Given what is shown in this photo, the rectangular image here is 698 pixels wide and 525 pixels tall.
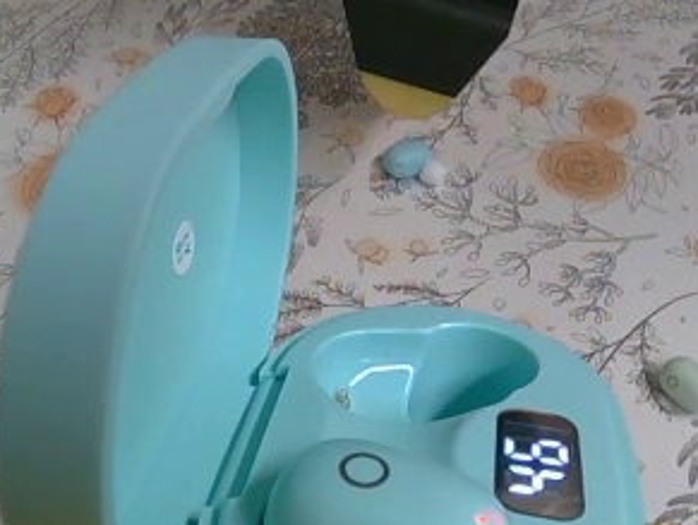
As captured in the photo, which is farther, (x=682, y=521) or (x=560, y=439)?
(x=682, y=521)

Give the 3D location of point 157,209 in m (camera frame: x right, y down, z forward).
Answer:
(-0.013, -0.004, 0.064)

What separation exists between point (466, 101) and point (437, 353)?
0.344 metres

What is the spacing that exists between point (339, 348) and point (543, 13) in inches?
16.65

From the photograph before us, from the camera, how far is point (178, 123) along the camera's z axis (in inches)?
2.73

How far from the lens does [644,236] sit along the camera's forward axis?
1.264ft

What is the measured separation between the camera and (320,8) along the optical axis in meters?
0.486

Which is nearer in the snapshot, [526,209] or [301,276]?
[301,276]

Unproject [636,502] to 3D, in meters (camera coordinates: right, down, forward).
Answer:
(0.027, 0.022, 0.086)

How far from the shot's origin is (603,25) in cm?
48.3

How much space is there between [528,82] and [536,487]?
0.387 m

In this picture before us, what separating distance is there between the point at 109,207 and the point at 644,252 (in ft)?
1.131

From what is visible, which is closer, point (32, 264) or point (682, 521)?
point (32, 264)

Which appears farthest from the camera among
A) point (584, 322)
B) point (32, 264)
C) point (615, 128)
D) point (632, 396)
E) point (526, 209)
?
point (615, 128)

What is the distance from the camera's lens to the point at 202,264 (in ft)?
0.321

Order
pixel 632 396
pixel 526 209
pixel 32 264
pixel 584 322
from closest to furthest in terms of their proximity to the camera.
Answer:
pixel 32 264
pixel 632 396
pixel 584 322
pixel 526 209

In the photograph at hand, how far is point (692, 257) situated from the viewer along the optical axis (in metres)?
0.377

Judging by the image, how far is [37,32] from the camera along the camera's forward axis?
466 mm

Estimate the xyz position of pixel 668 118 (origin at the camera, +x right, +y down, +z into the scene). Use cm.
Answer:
(15.2, -6.8, 43.5)

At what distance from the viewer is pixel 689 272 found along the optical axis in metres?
0.372

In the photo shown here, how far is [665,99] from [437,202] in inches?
5.39

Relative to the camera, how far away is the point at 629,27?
0.482 meters
